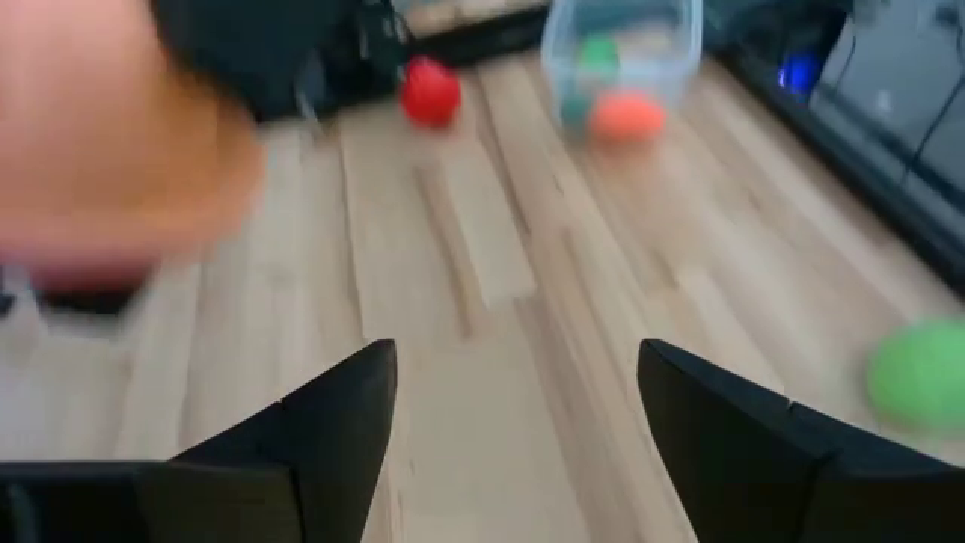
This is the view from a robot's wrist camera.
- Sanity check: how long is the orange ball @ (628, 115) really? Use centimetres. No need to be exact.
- 6 centimetres
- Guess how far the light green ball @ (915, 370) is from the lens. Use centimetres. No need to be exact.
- 26 centimetres
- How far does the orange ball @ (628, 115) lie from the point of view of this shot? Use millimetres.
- 413 millimetres
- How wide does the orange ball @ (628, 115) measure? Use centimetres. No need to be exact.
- 4 centimetres
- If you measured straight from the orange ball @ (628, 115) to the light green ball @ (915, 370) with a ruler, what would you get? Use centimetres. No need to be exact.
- 26 centimetres
